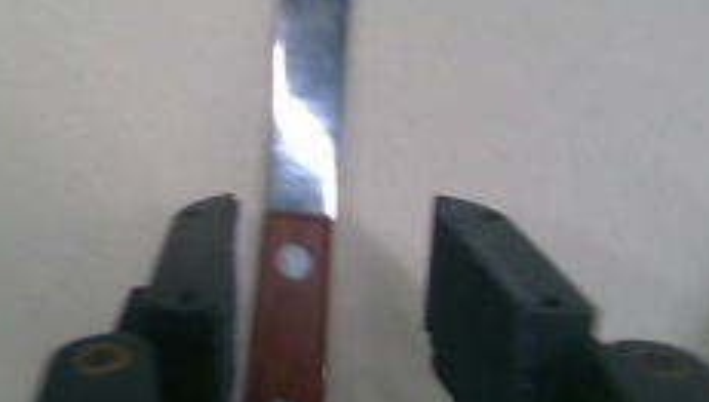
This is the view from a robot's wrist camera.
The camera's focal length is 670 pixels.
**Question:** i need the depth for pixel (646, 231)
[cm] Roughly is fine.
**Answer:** approximately 14 cm

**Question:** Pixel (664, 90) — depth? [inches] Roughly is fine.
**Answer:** approximately 6 in

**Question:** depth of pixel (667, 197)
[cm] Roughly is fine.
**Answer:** approximately 14 cm

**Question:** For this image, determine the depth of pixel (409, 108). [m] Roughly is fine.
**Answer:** approximately 0.14 m

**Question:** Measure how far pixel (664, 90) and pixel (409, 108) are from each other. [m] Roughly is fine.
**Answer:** approximately 0.05 m

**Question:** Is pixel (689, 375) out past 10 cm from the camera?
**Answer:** nope

